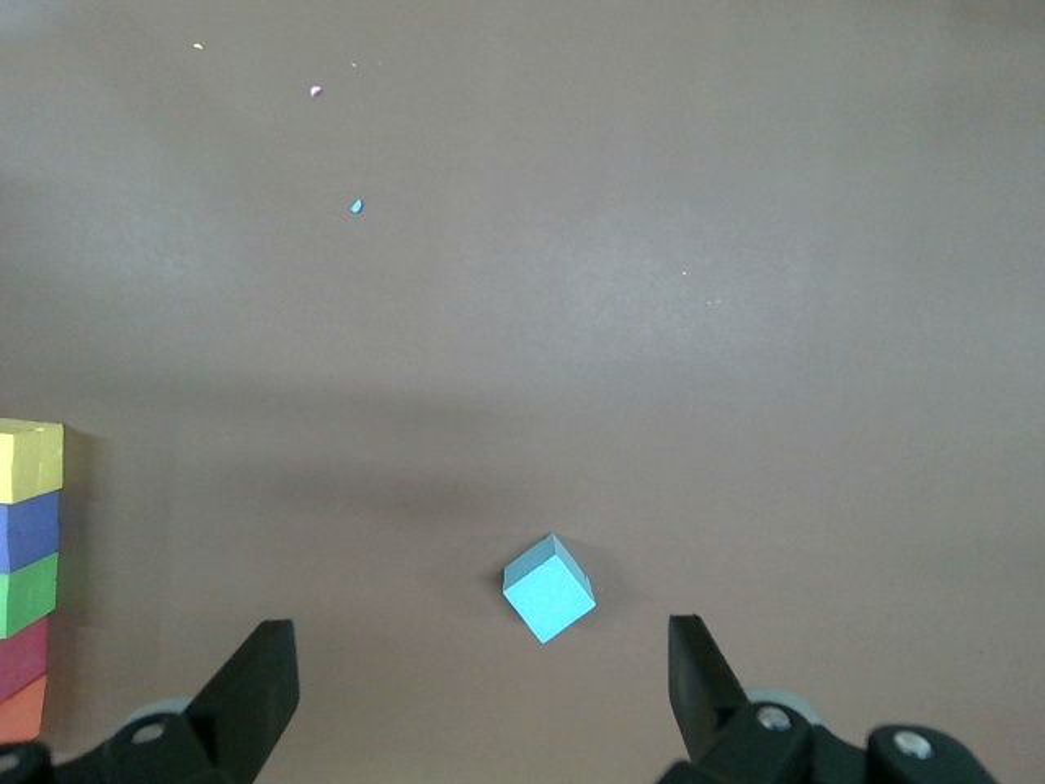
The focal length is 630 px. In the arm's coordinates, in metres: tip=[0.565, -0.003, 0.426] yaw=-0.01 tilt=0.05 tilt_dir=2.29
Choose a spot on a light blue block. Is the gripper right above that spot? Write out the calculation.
Light blue block: pixel (549, 592)
Spot straight below the gripper: (525, 422)
Offset right in the image ≈ 0.020 m
Offset up in the image ≈ -0.140 m
Image right, in the arm's axes = (cos(yaw), sin(yaw)) = (cos(-0.01), sin(-0.01)) = (1.000, -0.010)
Image up, in the arm's axes = (-sin(yaw), cos(yaw)) = (0.010, 1.000)
Move = offset right × image right + offset up × image up = 0.020 × (1.000, -0.010) + (-0.140) × (0.010, 1.000) = (0.019, -0.140) m
Goal = tip + move = (0.565, -0.003) + (0.019, -0.140) = (0.584, -0.143) m
Length of the move = √(0.019² + (-0.140)²) = 0.141 m
Lined up (within 0.02 m)? 0.141 ≥ 0.02, so no
